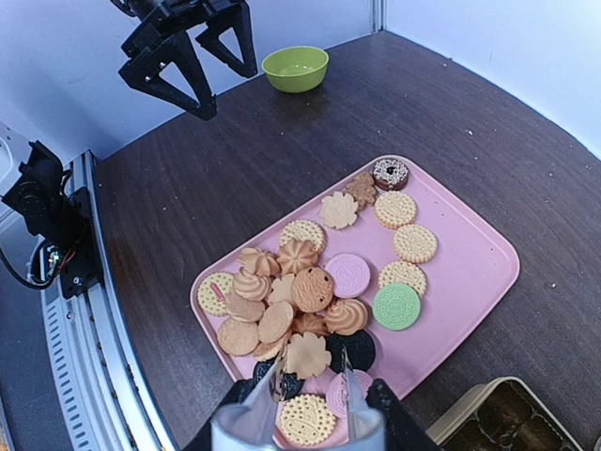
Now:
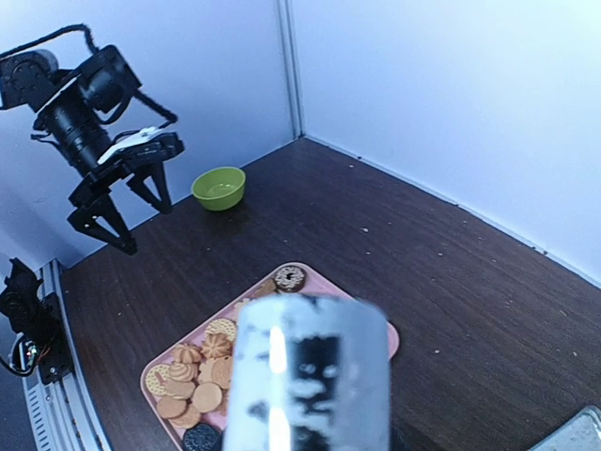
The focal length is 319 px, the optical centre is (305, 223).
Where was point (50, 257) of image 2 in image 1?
[82, 148]
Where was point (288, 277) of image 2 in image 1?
[389, 171]
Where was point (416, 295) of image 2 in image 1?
[530, 215]
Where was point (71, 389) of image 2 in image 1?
[99, 304]
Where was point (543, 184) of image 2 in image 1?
out of view
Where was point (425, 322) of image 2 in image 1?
[541, 248]
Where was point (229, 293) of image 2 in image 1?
[311, 186]
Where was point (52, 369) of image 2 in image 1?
[75, 279]
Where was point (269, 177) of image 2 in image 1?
[350, 64]
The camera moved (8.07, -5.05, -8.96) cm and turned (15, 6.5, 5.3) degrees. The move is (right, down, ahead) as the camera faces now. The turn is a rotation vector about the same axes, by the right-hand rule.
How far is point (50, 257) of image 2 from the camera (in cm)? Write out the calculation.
Same point in image 1: (82, 148)
Lens distortion: too large to triangulate
Estimated depth ≈ 56.0 cm
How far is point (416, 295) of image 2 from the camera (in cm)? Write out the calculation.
Same point in image 1: (530, 215)
Lens distortion: too large to triangulate
Estimated depth ≈ 44.3 cm
